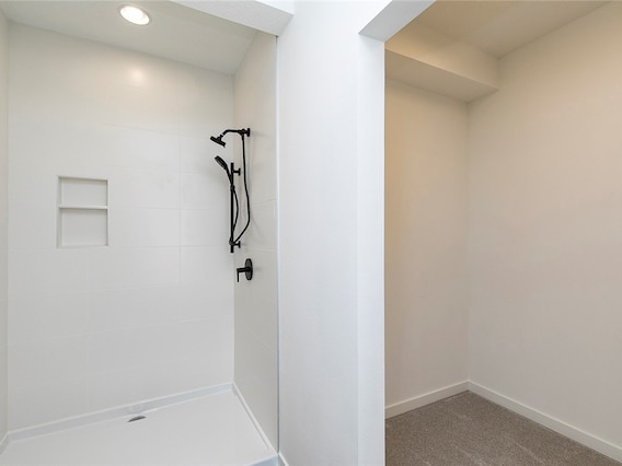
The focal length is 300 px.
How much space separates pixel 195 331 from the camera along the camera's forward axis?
7.40 ft

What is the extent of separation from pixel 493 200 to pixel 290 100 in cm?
173

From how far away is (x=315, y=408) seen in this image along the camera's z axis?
127cm

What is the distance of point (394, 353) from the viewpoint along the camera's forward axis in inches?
81.5

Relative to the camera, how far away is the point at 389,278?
2072mm

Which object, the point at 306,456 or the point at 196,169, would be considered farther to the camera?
the point at 196,169

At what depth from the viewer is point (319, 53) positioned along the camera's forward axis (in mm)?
1230

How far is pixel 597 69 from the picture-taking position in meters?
1.71

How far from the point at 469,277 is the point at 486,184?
0.76 m

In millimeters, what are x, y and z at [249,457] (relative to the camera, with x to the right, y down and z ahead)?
(-333, 1217, 1611)

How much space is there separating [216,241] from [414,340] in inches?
65.6

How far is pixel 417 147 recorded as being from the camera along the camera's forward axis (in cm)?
219

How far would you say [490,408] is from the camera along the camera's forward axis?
2.13 meters

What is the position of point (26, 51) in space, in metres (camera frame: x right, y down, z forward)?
(-1.69, -1.08, 1.79)

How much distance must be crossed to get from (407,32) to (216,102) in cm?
144

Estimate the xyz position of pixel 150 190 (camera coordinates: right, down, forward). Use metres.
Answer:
(-1.13, -0.30, 2.10)

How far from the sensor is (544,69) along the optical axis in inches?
76.7

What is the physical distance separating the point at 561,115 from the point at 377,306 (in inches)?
74.3

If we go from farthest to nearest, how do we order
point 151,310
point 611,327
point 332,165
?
1. point 151,310
2. point 611,327
3. point 332,165

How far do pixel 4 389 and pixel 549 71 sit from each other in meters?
3.83

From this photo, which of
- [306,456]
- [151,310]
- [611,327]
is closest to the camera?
[306,456]

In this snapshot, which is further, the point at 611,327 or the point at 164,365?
the point at 164,365

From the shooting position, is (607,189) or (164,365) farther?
(164,365)
